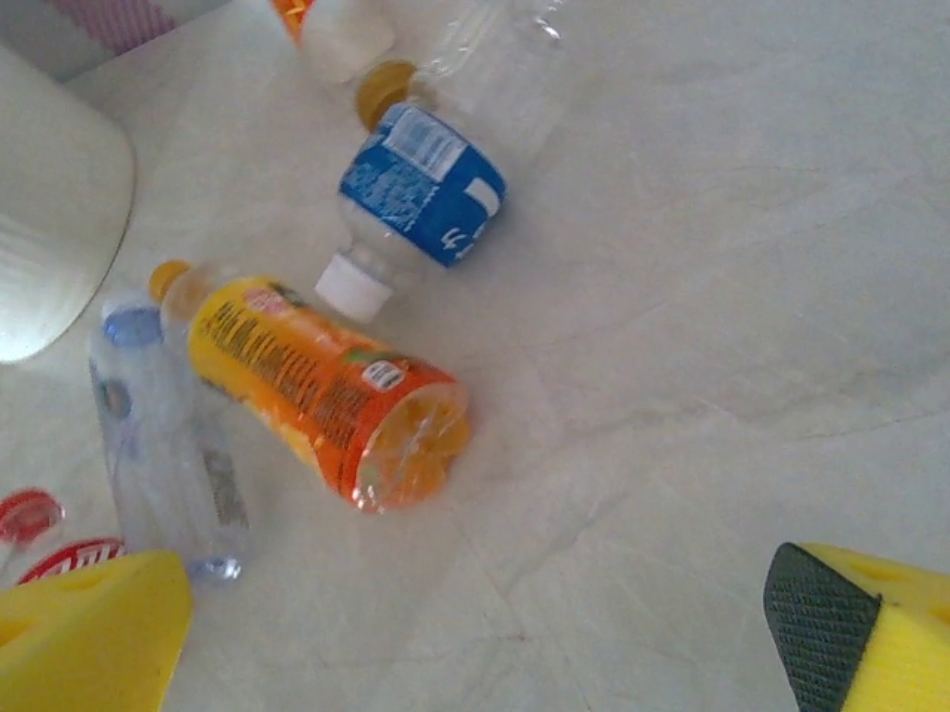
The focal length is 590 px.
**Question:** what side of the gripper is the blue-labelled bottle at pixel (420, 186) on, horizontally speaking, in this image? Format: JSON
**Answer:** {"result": "left"}

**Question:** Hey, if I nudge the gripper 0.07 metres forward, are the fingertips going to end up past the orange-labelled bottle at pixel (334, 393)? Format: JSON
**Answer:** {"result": false}

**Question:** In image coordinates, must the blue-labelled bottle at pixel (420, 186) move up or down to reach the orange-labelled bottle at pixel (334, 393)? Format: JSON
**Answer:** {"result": "down"}

